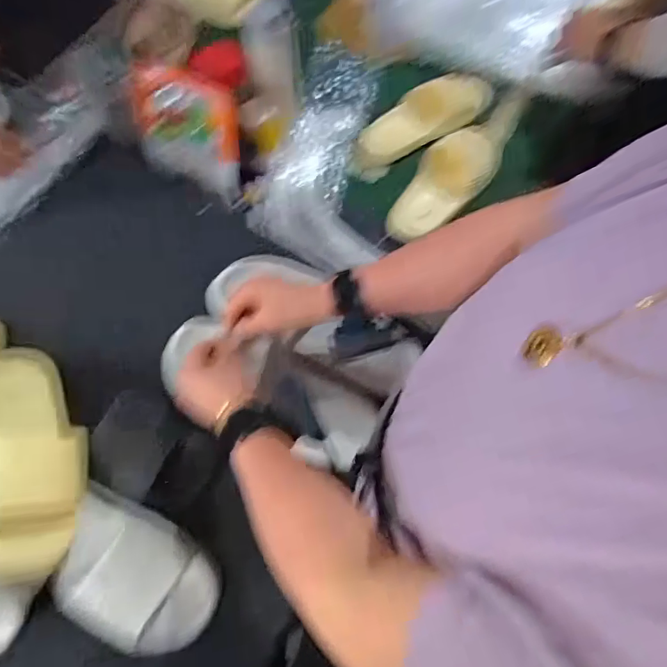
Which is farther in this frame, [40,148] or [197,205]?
[197,205]

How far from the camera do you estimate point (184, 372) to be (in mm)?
516

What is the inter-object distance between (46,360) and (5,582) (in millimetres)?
246

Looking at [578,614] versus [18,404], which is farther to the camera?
[18,404]

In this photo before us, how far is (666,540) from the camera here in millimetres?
166

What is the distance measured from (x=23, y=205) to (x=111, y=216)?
0.127 m

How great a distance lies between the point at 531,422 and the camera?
0.239 metres

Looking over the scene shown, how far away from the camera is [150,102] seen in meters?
0.730

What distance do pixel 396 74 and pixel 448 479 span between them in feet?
2.868

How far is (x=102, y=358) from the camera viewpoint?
101.2cm

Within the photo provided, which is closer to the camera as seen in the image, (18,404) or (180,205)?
(18,404)

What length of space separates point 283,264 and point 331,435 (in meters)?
0.242

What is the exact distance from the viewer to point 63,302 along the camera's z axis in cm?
91.8

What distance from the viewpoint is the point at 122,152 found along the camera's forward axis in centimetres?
77.7

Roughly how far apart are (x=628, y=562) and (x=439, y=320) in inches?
14.63

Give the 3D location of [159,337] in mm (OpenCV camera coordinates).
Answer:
(-364, 9, 1028)

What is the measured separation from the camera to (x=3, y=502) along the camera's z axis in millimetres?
474

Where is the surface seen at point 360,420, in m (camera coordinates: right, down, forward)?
(0.031, 0.103, 0.582)

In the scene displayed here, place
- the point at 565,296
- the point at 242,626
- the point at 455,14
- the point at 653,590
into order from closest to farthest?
1. the point at 653,590
2. the point at 565,296
3. the point at 242,626
4. the point at 455,14

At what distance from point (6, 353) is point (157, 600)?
0.326 meters

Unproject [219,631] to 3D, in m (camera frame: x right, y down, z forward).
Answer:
(-0.119, 0.313, 0.517)

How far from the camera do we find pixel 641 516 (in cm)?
17.5

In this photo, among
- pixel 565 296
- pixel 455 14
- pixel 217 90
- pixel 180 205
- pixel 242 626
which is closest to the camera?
pixel 565 296
